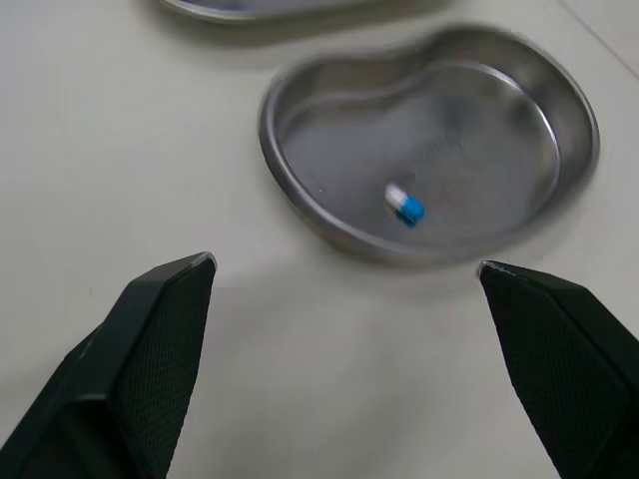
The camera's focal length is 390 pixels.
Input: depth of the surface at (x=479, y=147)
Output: approximately 20.3 centimeters
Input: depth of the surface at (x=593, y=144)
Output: approximately 19.0 centimeters
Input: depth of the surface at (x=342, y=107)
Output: approximately 19.5 centimeters
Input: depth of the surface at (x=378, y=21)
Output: approximately 22.5 centimeters
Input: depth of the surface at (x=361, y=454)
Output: approximately 11.1 centimeters
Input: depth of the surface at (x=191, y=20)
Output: approximately 19.2 centimeters
